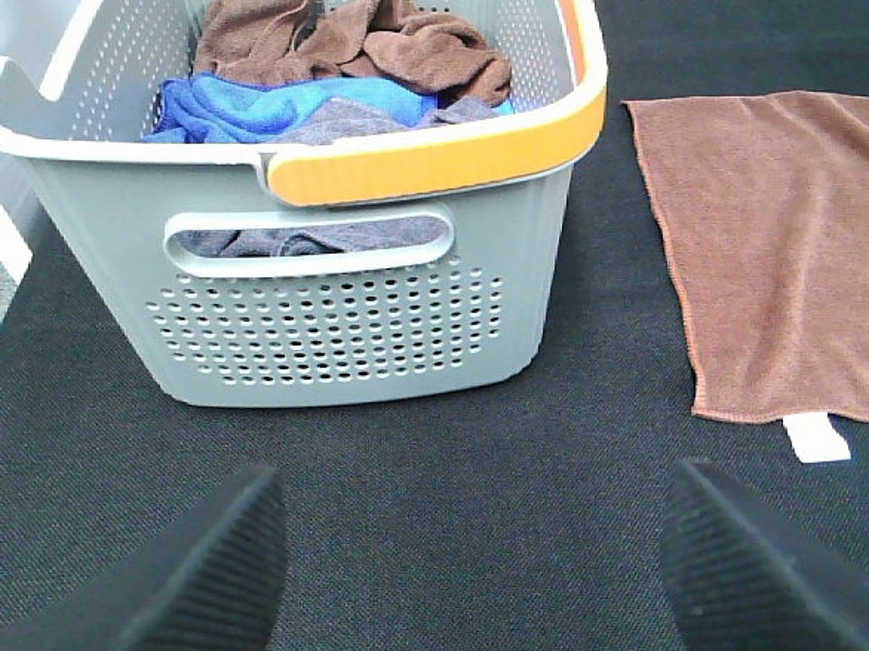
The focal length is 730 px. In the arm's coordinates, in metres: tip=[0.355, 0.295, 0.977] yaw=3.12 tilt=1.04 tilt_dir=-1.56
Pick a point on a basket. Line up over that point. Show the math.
Basket: pixel (358, 312)
Where the gripper would land: below the picture
Gap right in the picture: about -0.058 m
Gap up in the picture: about 0.169 m
Picture right, in the arm's axes = (cos(yaw), sin(yaw)) = (cos(3.12), sin(3.12)) = (-1.000, 0.022)
Picture up, in the arm's axes = (-sin(yaw), cos(yaw)) = (-0.022, -1.000)
Move = gap right * picture right + gap up * picture up = -0.058 * (-1.000, 0.022) + 0.169 * (-0.022, -1.000) = (0.054, -0.170) m
Goal = tip + move = (0.355, 0.295) + (0.054, -0.170) = (0.409, 0.125) m
Distance to move = sqrt(0.054^2 + (-0.170)^2) = 0.178 m
Lined up before the move (within 0.02 m)? 0.178 >= 0.02, so no
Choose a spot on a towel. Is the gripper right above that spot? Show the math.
Towel: pixel (816, 252)
Where the gripper would land: below the picture
Gap right in the picture: about 0.223 m
Gap up in the picture: about 0.292 m
Picture right, in the arm's axes = (cos(yaw), sin(yaw)) = (cos(3.12), sin(3.12)) = (-1.000, 0.022)
Picture up, in the arm's axes = (-sin(yaw), cos(yaw)) = (-0.022, -1.000)
Move = gap right * picture right + gap up * picture up = 0.223 * (-1.000, 0.022) + 0.292 * (-0.022, -1.000) = (-0.229, -0.287) m
Goal = tip + move = (0.355, 0.295) + (-0.229, -0.287) = (0.126, 0.008) m
Distance to move = sqrt((-0.229)^2 + (-0.287)^2) = 0.367 m
Lined up (within 0.02 m)? 0.367 >= 0.02, so no
